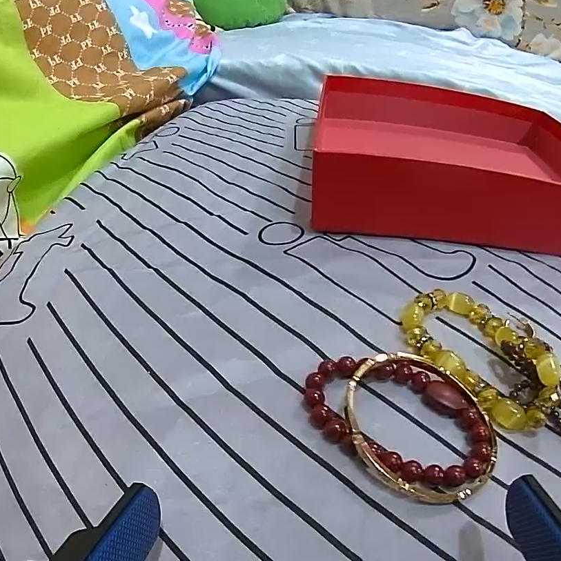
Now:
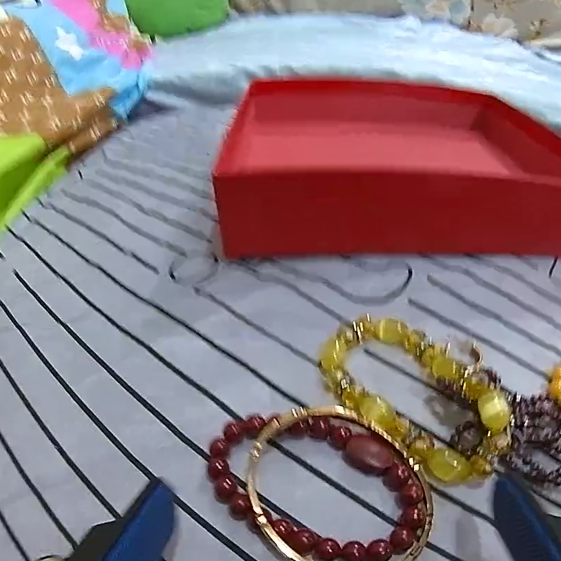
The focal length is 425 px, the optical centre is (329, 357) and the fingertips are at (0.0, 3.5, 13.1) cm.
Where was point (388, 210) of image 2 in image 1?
[459, 202]
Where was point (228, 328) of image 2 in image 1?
[316, 285]
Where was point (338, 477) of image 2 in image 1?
[417, 415]
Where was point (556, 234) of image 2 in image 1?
out of view
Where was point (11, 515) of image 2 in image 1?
[97, 432]
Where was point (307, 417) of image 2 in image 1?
[392, 362]
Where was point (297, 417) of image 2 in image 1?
[384, 361]
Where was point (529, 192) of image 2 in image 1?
out of view
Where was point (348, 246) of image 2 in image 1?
[421, 231]
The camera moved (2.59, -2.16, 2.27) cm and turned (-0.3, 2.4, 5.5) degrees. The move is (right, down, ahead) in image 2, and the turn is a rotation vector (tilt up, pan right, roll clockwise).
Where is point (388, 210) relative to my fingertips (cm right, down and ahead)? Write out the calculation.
In image 1: (459, 202)
Lens distortion: too large to triangulate
Depth by eye ≈ 19.3 cm
Right of the camera ≈ 2.8 cm
Down from the camera ≈ -7.0 cm
From the fingertips = (right, down, depth) − fingertips = (2.8, -7.0, 19.3) − (0.0, 3.5, 13.1) = (2.8, -10.5, 6.2) cm
Is that point where the fingertips would close? no
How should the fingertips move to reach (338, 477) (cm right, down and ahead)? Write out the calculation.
In image 1: (417, 415)
Lens distortion: small
Without the rotation = (417, 415) rotated by (0.3, -2.4, -5.5) degrees = (404, 405)
Parallax in y = 405 − 477 = -72 px
Pixels from centre = 405 − 357 = 48 px
Depth = (focal length × move down − pixels from centre × move ahead) / parallax = (425 × (-2.16) − 48 × 2.27) / (-72) = (-918 − 108.96) / (-72) = -1026.96 / (-72) = 14.3 cm
Right of the camera = (x − centre x) × depth / focal length = (338 − 329) × 14.3 / 425 = 0.3 cm
Down from the camera = (y − centre y) × depth / focal length = (477 − 357) × 14.3 / 425 = 4.0 cm
From the fingertips = (right, down, depth) − fingertips = (0.3, 4.0, 14.3) − (0.0, 3.5, 13.1) = (0.3, 0.5, 1.2) cm
Is that point where the fingertips would close? maybe
